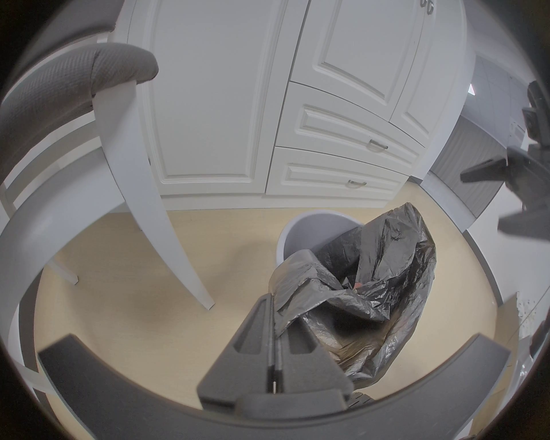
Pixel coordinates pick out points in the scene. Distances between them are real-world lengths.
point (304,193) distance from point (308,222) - 32.7 cm
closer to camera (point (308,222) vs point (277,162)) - Point (308,222)
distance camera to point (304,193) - 57.8 cm
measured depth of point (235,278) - 39.6 cm
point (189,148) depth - 35.2 cm
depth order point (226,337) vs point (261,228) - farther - Point (261,228)
